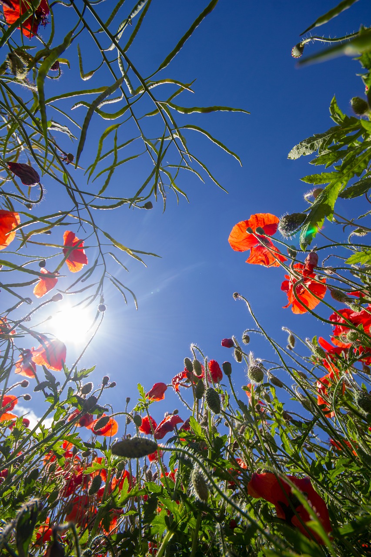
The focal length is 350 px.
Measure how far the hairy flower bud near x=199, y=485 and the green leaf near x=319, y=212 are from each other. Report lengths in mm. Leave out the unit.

194

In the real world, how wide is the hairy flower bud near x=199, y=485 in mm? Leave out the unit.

8

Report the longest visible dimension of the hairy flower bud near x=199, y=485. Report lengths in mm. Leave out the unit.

21

